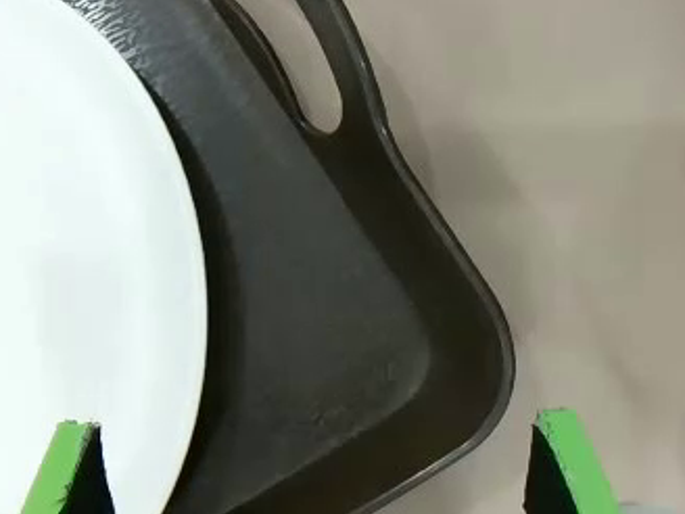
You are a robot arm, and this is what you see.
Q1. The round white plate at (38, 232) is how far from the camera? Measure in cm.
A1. 23.3

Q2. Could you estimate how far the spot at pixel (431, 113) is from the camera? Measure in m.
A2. 0.244

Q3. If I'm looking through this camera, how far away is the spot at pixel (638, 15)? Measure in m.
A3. 0.241

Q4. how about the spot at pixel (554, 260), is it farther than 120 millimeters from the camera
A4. yes

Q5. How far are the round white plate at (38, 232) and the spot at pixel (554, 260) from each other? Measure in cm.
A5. 16.7

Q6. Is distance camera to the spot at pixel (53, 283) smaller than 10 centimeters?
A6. no

